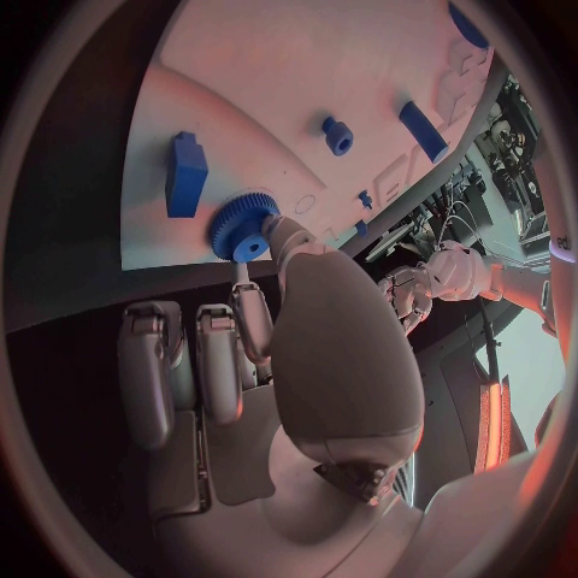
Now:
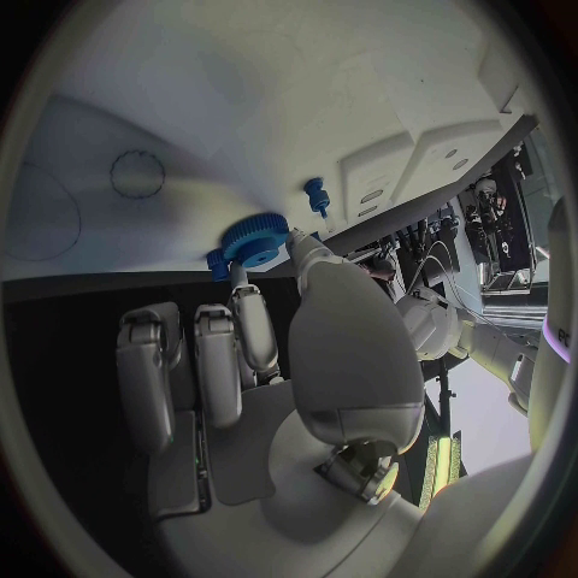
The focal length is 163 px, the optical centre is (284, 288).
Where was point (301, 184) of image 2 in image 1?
[355, 196]
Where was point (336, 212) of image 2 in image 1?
[375, 204]
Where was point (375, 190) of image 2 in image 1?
[394, 185]
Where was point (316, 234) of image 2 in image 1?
[360, 222]
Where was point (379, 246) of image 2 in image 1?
[412, 220]
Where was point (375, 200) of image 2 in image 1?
[395, 190]
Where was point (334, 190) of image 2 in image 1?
[373, 194]
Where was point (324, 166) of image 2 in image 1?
[367, 185]
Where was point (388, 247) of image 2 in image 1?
[420, 219]
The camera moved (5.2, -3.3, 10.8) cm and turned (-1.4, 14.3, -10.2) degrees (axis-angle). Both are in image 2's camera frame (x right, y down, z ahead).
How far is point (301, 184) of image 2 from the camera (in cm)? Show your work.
Match in image 1: (355, 196)
Lens distortion: too large to triangulate
Depth ≈ 10.2 cm
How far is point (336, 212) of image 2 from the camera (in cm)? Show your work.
Match in image 1: (375, 204)
Lens distortion: too large to triangulate
Depth ≈ 16.7 cm
